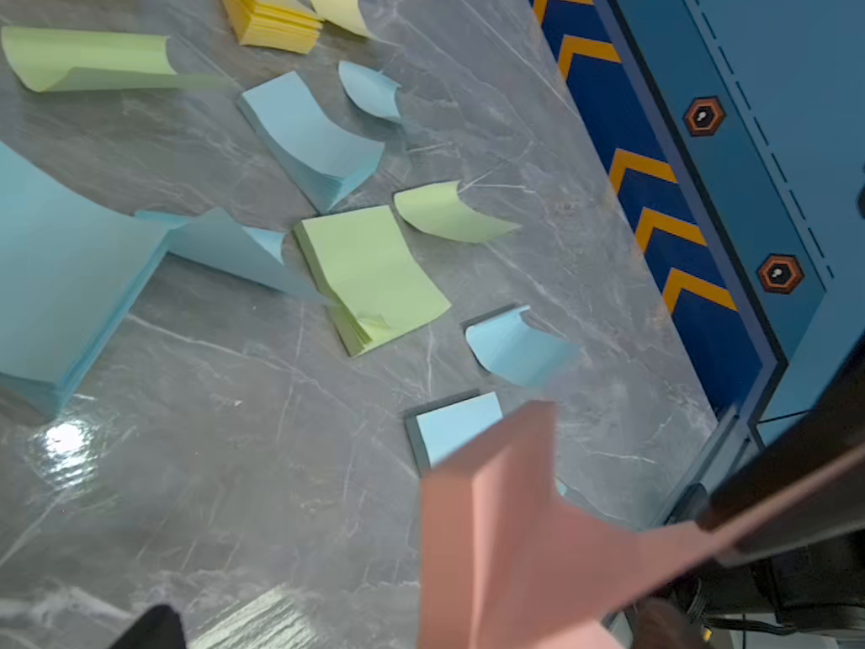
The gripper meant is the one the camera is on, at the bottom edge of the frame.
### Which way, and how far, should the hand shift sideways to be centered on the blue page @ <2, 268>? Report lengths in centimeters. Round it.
left by 15 cm

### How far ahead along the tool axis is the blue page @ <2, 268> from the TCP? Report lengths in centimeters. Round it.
13 cm

